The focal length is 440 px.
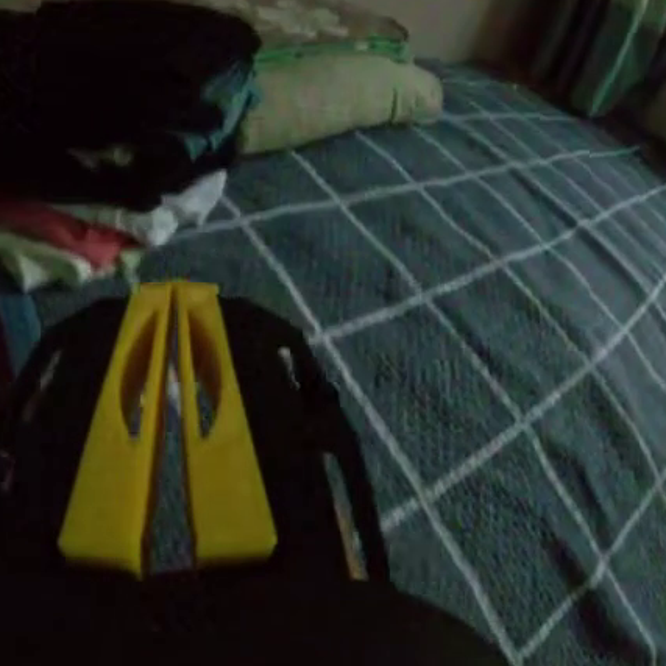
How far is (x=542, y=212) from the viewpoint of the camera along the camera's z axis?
36.97 inches

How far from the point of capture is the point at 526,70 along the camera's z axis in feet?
5.569

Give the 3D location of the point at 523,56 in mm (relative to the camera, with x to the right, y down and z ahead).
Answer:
(942, -1176, 1710)

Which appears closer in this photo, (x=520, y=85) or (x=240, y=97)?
(x=240, y=97)

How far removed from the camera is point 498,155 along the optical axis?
1068 millimetres

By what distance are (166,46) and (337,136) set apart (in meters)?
0.503

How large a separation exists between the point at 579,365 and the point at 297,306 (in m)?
0.461

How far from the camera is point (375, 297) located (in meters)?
0.627

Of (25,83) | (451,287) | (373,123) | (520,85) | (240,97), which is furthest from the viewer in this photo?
(520,85)

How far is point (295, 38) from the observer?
2.446 feet

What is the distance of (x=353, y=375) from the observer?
0.535 m

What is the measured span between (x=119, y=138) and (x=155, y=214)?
0.360 feet

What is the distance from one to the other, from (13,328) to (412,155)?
843 millimetres

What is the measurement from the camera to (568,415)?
60.1 centimetres

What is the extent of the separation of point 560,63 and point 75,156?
1942 millimetres

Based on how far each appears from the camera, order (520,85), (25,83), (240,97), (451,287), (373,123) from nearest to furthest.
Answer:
(25,83) → (240,97) → (451,287) → (373,123) → (520,85)

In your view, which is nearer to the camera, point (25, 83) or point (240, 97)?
point (25, 83)

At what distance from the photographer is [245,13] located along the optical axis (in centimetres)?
72.8

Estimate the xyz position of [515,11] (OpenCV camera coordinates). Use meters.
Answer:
(0.882, -1.297, 1.542)

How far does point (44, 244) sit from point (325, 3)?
0.857 metres

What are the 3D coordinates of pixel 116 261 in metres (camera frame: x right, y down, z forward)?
(-0.269, -0.089, 0.496)

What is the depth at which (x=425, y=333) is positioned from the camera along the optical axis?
2.012 feet
